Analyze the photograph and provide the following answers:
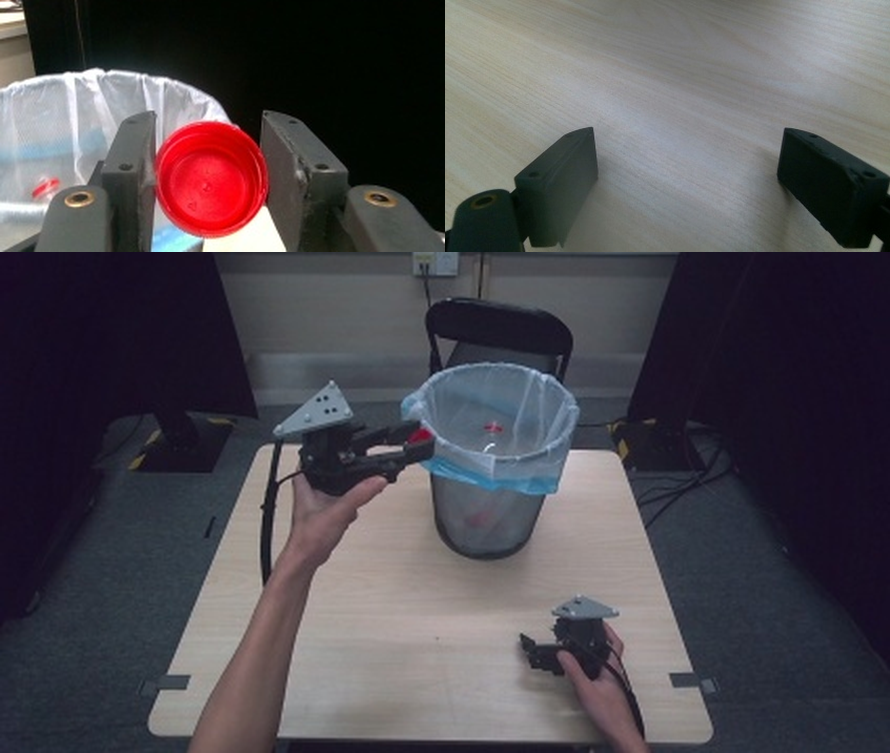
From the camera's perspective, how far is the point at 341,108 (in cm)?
130.3

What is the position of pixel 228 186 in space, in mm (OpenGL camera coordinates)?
(1, -16, -97)

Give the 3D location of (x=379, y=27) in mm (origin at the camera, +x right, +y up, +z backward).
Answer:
(484, 311, -1165)

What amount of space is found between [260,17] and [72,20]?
2.514 feet

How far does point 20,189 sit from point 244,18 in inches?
43.50

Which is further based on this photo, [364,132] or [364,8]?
[364,132]

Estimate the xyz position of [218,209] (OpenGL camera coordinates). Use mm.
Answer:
(-1, -22, -95)

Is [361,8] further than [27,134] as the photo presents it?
Yes

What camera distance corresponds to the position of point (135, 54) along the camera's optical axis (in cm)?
152.6

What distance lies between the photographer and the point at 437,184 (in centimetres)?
127.3

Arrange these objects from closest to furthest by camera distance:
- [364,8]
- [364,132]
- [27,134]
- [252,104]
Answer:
[27,134], [364,8], [364,132], [252,104]

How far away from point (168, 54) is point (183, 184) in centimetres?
143.4

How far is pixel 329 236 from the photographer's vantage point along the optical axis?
81mm

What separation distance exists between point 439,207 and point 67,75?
133.2cm

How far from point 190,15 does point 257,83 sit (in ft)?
1.23

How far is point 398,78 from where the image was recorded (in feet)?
3.95

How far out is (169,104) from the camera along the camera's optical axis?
0.37m

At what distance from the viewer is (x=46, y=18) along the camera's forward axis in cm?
128.5

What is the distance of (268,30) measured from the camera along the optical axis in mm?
1294

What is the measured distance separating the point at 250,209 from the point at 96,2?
5.275ft

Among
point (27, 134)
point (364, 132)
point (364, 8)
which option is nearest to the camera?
point (27, 134)

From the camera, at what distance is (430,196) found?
4.244ft
